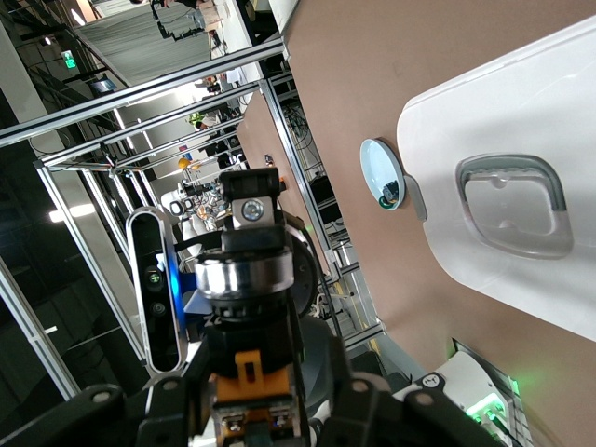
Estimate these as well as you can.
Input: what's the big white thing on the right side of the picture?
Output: a white plastic bin or lid
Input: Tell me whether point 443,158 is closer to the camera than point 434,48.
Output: yes
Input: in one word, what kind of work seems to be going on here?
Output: robotics
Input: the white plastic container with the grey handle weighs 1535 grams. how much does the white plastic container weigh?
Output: 1535 grams
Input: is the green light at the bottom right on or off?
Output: it's on
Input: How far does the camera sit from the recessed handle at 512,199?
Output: approx. 31.2 cm
